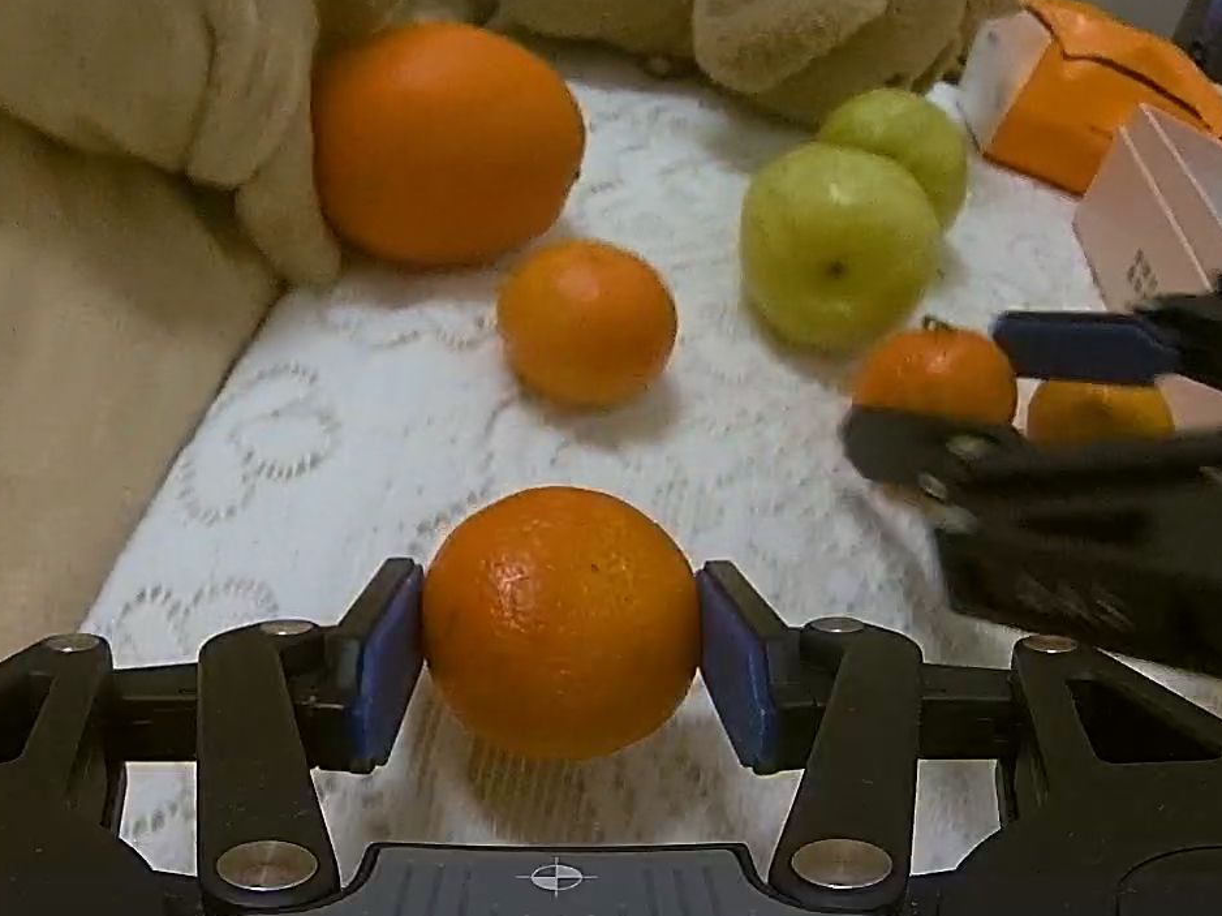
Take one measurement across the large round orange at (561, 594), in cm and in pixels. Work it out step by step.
Real size ≈ 3.9 cm
Endpoints: (561, 487), (561, 757)
Apparent size = 757 - 487 = 270 px
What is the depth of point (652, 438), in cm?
24.0
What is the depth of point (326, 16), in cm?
25.3
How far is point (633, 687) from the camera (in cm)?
12.8
